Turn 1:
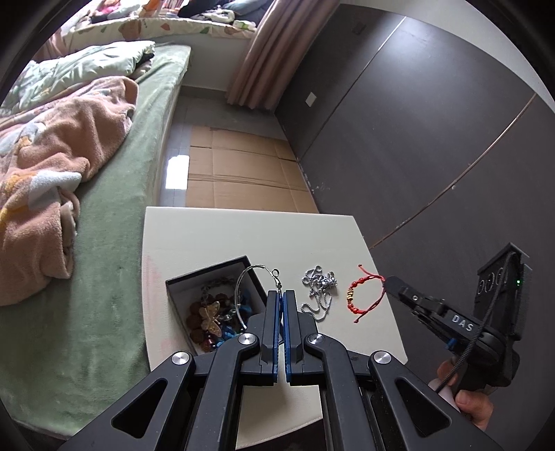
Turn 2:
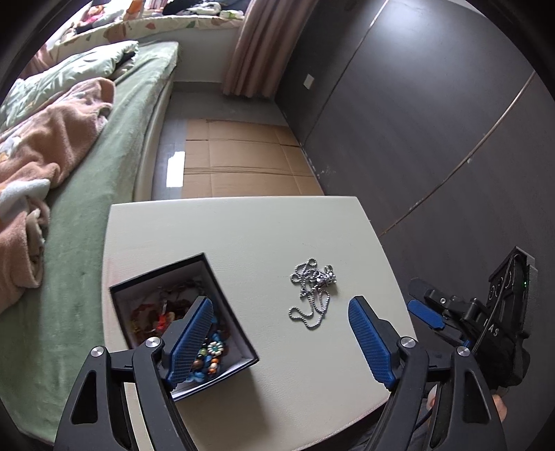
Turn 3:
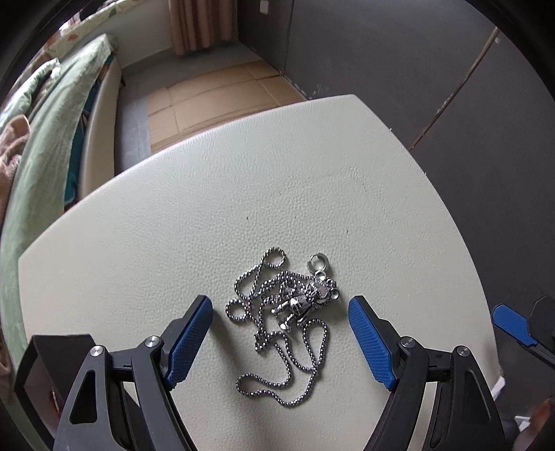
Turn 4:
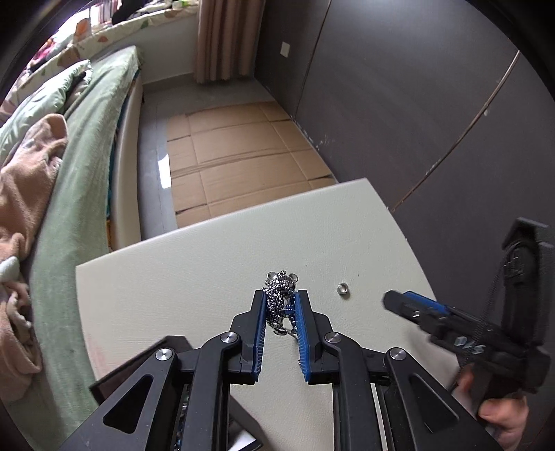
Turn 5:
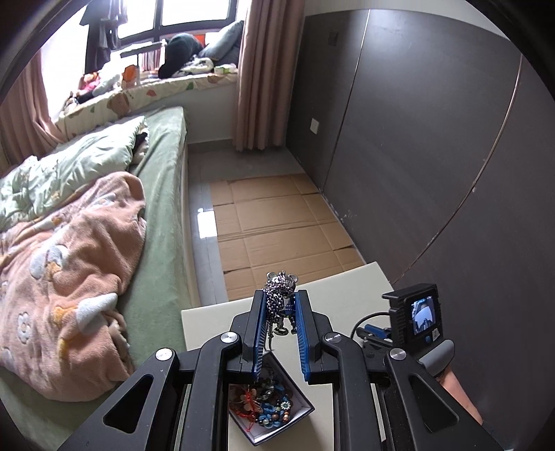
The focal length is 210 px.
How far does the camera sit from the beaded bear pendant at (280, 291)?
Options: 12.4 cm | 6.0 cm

12.4 cm

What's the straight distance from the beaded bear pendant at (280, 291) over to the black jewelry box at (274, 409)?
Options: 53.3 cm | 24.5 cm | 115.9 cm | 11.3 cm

24.5 cm

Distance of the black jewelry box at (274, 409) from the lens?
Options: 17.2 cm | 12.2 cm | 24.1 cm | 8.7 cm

24.1 cm

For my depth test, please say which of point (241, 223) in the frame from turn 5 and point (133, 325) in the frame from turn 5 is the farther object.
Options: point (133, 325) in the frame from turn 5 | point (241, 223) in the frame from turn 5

point (241, 223) in the frame from turn 5

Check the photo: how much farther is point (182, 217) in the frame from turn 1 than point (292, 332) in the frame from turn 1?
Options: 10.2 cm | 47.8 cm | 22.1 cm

22.1 cm

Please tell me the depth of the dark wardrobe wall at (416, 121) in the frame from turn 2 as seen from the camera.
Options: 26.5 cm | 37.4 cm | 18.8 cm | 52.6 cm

52.6 cm

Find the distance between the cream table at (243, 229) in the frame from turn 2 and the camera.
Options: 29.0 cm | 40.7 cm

29.0 cm

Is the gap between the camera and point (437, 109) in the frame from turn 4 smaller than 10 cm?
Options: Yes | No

No

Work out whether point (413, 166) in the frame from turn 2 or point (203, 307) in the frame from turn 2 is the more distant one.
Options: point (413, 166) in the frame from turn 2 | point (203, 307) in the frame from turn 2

point (413, 166) in the frame from turn 2

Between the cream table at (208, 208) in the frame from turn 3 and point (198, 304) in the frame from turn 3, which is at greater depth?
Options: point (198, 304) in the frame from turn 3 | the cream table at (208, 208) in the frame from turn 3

the cream table at (208, 208) in the frame from turn 3

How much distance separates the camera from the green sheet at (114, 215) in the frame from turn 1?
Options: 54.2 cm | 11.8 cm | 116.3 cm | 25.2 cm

25.2 cm

